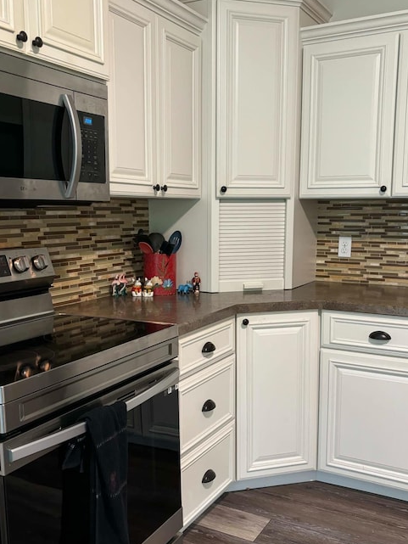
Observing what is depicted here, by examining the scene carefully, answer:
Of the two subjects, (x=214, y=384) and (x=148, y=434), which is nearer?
(x=148, y=434)

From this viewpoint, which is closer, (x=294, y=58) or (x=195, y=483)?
(x=195, y=483)

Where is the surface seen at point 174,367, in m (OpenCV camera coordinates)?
(-0.10, 0.33, 1.92)

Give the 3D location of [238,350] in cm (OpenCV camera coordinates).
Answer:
(15, 35, 240)

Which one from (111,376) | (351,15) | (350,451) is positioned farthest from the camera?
(351,15)

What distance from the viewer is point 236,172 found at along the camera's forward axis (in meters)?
2.63

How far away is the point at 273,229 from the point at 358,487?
4.25ft

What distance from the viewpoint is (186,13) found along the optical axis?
2.43m

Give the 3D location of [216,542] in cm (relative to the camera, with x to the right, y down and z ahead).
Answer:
(5, 107, 215)

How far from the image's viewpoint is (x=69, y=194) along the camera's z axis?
178 cm

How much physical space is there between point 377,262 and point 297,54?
1.14 metres

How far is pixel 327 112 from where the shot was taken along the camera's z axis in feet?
8.85

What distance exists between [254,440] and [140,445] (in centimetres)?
92

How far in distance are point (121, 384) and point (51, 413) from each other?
0.31 m

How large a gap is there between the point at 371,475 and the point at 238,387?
0.72 m

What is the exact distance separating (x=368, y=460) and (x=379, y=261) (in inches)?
41.2

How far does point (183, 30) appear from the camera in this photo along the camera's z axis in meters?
2.45

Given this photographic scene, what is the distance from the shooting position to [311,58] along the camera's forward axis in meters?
2.70

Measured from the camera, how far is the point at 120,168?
2.12 meters

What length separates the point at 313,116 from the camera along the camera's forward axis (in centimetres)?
273

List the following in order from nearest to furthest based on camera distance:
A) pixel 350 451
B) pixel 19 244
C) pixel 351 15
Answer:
1. pixel 19 244
2. pixel 350 451
3. pixel 351 15

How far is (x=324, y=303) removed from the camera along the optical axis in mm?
2457
